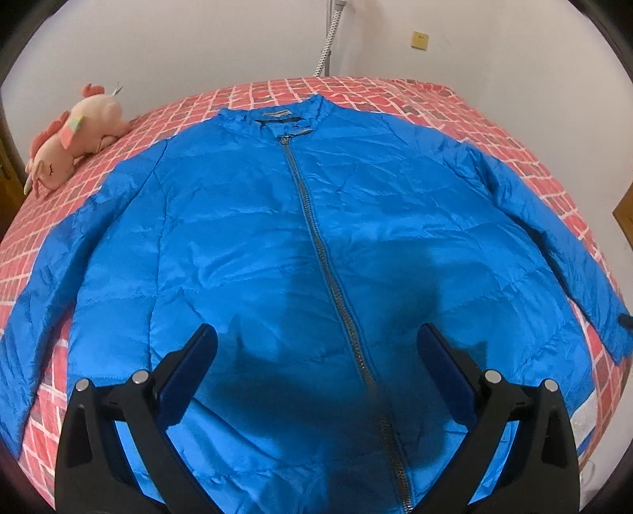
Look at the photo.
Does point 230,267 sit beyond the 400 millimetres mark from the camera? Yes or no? No.
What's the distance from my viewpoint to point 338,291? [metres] About 0.151 metres.
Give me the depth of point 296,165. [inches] About 9.4 inches.
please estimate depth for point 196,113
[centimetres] About 39.8 centimetres.
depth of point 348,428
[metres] About 0.101 metres.
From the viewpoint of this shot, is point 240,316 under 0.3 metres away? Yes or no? Yes.
